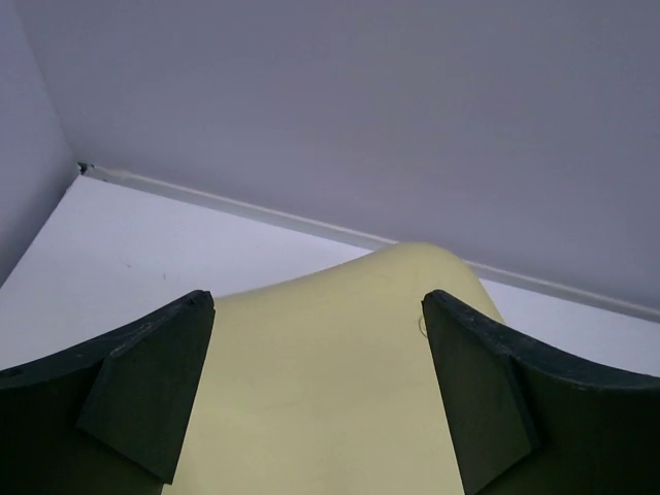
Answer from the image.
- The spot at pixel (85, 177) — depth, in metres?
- 0.633 m
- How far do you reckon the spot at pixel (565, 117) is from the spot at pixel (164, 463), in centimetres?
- 55.9 cm
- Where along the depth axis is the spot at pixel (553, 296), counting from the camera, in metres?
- 0.779 m
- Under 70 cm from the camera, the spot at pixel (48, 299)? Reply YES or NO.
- YES
